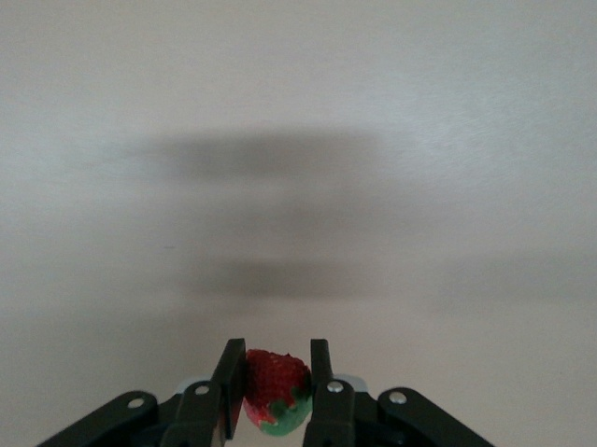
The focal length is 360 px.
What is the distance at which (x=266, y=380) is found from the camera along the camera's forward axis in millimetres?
146

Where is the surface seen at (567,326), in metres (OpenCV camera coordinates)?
(0.193, 0.074, 0.255)

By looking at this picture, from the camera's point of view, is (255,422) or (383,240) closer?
(255,422)

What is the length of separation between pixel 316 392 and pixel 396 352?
0.18m

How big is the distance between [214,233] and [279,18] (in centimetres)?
15.8

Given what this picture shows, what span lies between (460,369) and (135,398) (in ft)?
0.81

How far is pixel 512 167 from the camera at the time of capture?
23.8 centimetres

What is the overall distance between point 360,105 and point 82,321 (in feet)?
0.95

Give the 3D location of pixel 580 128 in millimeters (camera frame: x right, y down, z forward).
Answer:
(180, -61, 227)

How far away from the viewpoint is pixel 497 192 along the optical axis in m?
0.24

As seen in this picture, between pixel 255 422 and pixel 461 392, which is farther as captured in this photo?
pixel 461 392

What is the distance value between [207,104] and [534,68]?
215 millimetres

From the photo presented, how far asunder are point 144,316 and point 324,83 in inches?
9.19

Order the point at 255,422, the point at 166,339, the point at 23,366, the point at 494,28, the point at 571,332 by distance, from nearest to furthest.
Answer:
1. the point at 255,422
2. the point at 494,28
3. the point at 571,332
4. the point at 166,339
5. the point at 23,366

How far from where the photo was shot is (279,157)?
0.845ft

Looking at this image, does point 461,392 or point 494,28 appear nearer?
point 494,28

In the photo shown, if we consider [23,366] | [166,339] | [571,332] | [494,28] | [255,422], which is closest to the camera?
[255,422]

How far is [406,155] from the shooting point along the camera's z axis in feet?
0.81

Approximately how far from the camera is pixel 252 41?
0.800 feet

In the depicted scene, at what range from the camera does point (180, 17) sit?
247 millimetres

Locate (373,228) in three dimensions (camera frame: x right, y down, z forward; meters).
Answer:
(0.054, 0.003, 0.259)

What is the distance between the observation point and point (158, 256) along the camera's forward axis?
0.942 feet

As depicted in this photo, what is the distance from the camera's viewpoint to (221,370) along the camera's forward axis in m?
0.13
